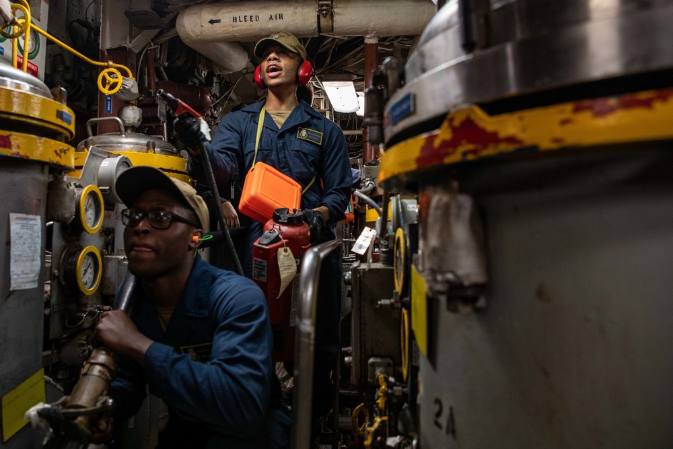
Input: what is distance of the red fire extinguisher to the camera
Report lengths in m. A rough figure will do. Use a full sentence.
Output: The photo places the red fire extinguisher at a depth of 1.7m.
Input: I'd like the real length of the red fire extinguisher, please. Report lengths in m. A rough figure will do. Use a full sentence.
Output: From one end to the other, the red fire extinguisher is roughly 0.5m.
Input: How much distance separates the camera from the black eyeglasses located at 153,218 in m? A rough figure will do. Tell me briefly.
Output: The black eyeglasses located at 153,218 sit 1.2m from the camera.
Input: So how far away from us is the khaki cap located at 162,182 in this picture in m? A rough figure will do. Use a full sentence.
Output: Relative to the camera, the khaki cap located at 162,182 sits at a depth of 1.3m.
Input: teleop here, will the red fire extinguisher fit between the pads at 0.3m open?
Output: yes
